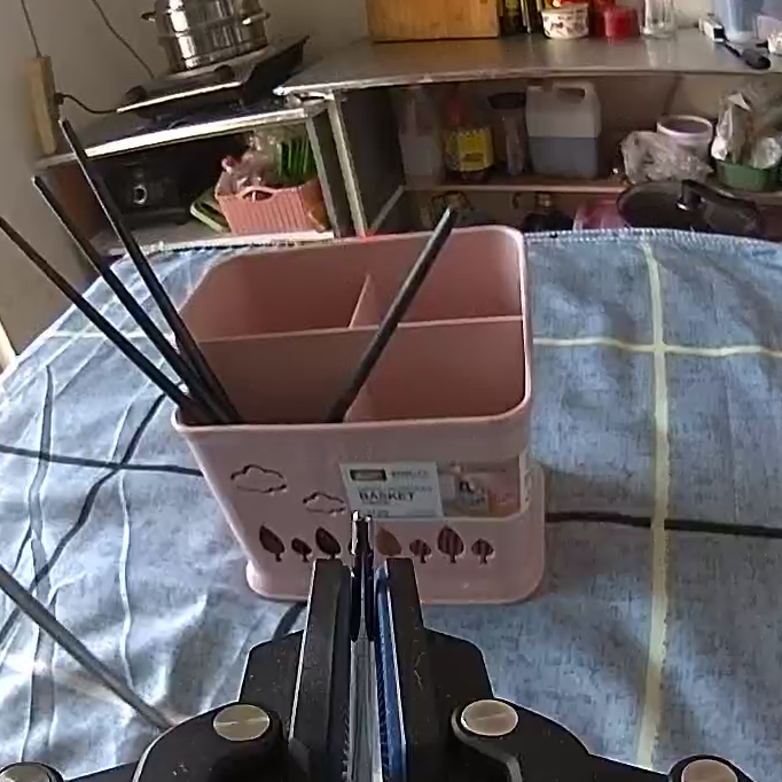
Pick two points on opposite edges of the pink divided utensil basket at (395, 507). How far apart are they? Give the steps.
Real size ≈ 13.9 cm
Edge pixels: (186, 439), (530, 411)
Size in the image = √((530 − 186)² + (439 − 411)²) = 345 px
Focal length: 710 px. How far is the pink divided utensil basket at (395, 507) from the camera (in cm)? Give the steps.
Depth = focal length × real size ÷ size in the image = 710 × 13.9 ÷ 345 = 28.6 cm
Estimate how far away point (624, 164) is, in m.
1.423
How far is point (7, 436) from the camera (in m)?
0.508
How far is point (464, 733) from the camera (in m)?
0.076
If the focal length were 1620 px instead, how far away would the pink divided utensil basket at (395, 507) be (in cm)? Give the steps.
Depth = focal length × real size ÷ size in the image = 1620 × 13.9 ÷ 345 = 65.3 cm
